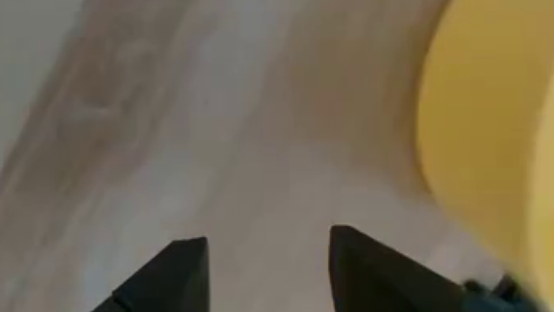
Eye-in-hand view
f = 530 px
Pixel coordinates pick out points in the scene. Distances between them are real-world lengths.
Input: How far are pixel (52,255) and pixel (314,5) from each other?
Output: 3.5 inches.
Input: what depth is pixel (52,255) at
Output: 4.8 inches.
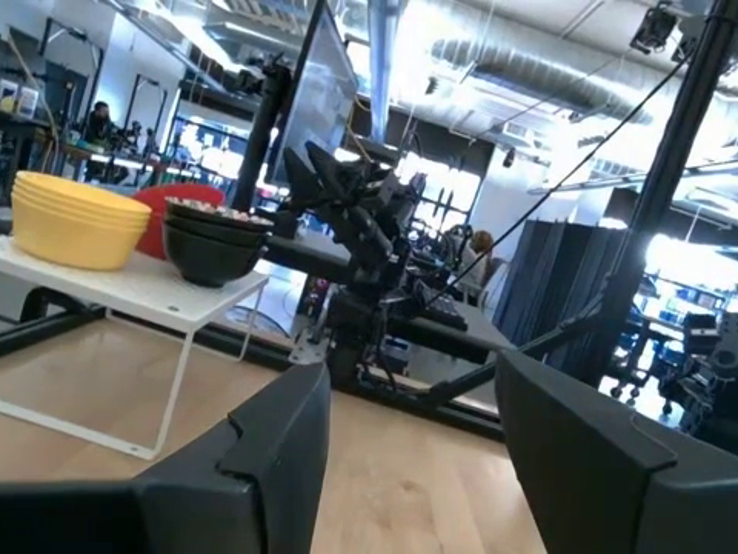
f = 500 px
Input: How far are pixel (709,268) and pixel (222,425) from each other?
Output: 232.4 inches.
Input: what depth is pixel (455,99) at
Output: 202.6 inches.
